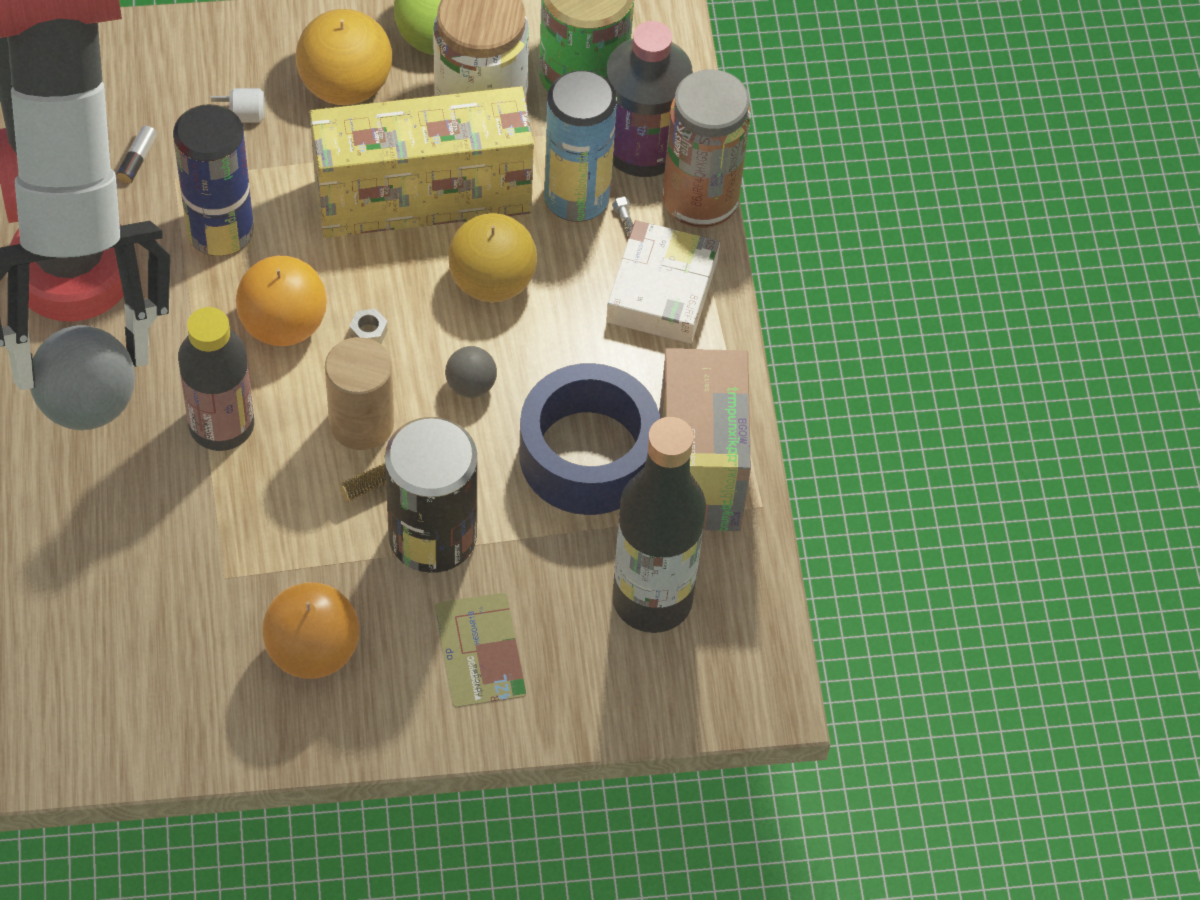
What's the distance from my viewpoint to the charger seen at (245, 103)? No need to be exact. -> approx. 2.4 m
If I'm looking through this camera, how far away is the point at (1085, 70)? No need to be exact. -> approx. 3.4 m
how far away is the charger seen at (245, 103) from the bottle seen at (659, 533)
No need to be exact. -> approx. 0.6 m
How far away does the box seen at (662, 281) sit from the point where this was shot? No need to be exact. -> approx. 2.3 m
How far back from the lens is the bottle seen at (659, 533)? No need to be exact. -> approx. 2.1 m
